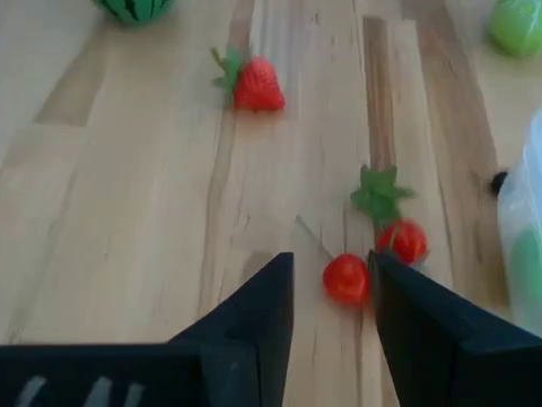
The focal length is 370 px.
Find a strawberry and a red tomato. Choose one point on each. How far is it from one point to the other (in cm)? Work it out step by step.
Strawberry: at (248, 80), depth ≈ 22.5 cm
Red tomato: at (344, 271), depth ≈ 18.2 cm
Gap in the image plane ≈ 12.2 cm
Depth gap = 22.5 - 18.2 = 4.3 cm
Straight-line distance = sqrt(gap in the image plane^2 + depth gap^2) = sqrt(12.2^2 + 4.3^2) = 12.9 cm
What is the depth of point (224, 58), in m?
0.26
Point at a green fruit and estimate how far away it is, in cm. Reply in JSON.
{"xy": [527, 24], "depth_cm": 26.7}
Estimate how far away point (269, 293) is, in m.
0.08
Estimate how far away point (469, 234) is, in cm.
22.0
